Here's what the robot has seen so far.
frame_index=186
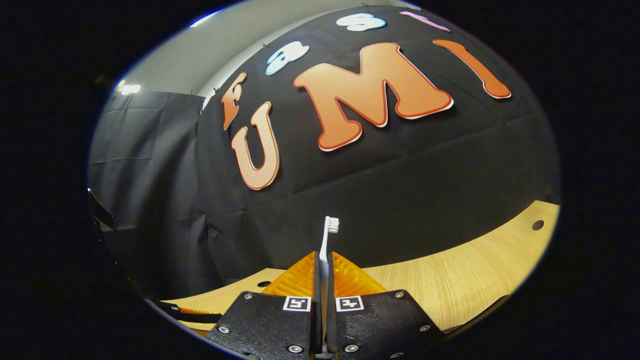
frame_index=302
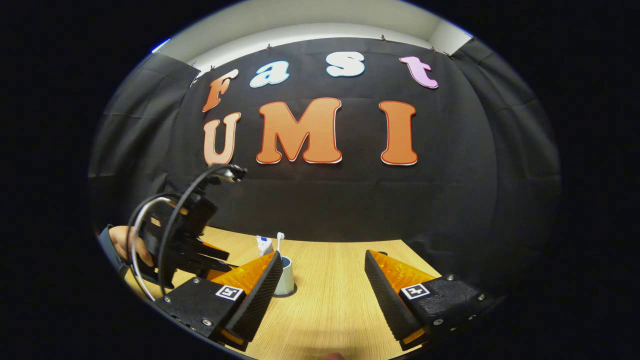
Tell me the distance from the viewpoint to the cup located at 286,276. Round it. 0.29 m.
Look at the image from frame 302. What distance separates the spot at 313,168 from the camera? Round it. 0.60 m.
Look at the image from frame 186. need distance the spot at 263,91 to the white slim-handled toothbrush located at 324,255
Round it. 0.64 m.
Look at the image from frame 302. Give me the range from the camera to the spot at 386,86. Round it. 0.51 m.
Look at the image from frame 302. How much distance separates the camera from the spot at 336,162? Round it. 0.58 m.
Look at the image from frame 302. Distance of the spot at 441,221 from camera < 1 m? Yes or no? Yes.
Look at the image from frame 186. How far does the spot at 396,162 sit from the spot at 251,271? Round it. 0.79 m.
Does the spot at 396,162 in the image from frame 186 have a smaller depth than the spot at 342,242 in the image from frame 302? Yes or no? Yes.
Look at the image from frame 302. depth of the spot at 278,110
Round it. 0.60 m.
